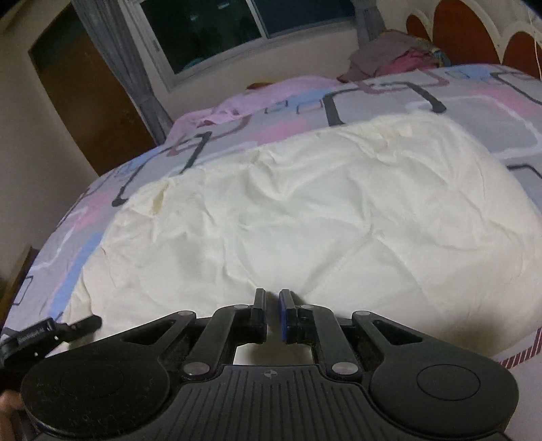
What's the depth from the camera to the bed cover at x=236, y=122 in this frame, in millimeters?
The bed cover at x=236, y=122 lies at roughly 661 mm from the camera.

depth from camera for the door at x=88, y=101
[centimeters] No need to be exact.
The depth of the door at x=88, y=101 is 167 cm.

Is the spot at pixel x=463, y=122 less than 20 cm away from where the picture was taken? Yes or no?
No.

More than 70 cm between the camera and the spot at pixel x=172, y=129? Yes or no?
Yes.

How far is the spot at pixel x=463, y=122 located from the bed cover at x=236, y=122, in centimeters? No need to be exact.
distance from the spot at pixel x=463, y=122 to the bed cover at x=236, y=122 is roughly 57 cm

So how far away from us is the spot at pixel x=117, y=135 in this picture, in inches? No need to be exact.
The range from the camera to the spot at pixel x=117, y=135 is 77 in.

